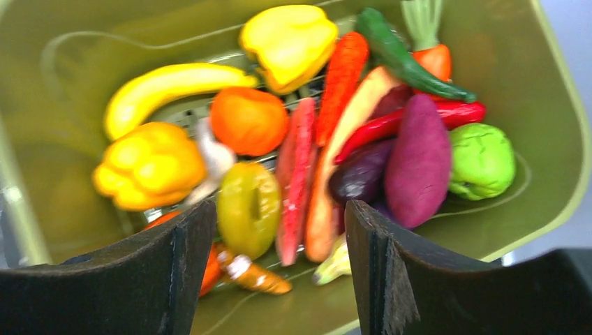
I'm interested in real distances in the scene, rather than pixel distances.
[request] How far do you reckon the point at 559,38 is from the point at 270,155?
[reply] 14.4 inches.
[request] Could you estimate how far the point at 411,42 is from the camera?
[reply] 12.2 inches.
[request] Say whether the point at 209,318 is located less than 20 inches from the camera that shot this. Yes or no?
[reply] Yes.
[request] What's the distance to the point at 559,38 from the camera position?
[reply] 13.9 inches.
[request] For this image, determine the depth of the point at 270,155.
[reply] 12.5 inches.
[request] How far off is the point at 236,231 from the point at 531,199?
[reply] 9.8 inches.
